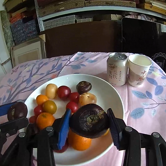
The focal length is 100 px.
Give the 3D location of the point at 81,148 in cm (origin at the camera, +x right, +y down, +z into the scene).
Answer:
(-0.5, 10.8, 13.2)

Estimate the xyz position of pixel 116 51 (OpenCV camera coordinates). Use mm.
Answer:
(349, -341, 951)

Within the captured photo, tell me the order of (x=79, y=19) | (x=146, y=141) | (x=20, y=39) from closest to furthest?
(x=146, y=141) < (x=79, y=19) < (x=20, y=39)

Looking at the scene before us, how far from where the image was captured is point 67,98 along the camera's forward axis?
9.90 inches

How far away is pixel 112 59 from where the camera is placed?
246mm

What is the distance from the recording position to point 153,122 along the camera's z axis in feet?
0.538

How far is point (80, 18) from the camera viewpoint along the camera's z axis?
897mm

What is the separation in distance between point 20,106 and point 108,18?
1.080 m

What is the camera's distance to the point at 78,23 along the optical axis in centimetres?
87.3

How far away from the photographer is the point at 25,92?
0.321 metres

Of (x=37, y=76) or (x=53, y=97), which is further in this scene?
(x=37, y=76)

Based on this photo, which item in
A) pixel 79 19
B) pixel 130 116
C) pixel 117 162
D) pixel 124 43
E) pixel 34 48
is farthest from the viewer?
pixel 34 48

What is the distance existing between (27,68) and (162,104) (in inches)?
24.21

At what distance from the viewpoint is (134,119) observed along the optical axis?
0.606 ft

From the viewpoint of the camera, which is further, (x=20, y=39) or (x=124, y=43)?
(x=20, y=39)

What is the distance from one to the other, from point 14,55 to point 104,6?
1.311 meters

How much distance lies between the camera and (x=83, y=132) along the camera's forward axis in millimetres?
94

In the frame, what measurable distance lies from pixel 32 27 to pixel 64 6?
537 millimetres

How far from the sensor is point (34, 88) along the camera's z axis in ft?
1.107

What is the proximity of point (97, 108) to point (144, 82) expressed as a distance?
0.245 metres

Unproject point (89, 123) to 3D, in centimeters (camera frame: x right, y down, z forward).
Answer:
(0.7, 4.3, 9.7)

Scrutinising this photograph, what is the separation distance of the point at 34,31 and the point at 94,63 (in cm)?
113.1

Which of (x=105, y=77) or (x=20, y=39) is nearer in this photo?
(x=105, y=77)
